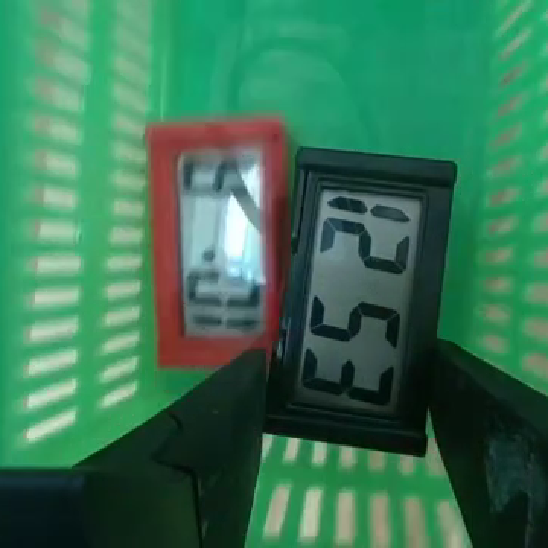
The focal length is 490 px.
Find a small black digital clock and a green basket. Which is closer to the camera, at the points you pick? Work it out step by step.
Small black digital clock: at (372, 204), depth ≈ 10.8 cm
Green basket: at (504, 86), depth ≈ 13.0 cm
Compare the depths: 10.8 < 13.0
Answer: small black digital clock
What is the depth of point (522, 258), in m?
0.132
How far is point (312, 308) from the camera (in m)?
0.107
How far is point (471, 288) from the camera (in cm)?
13.4
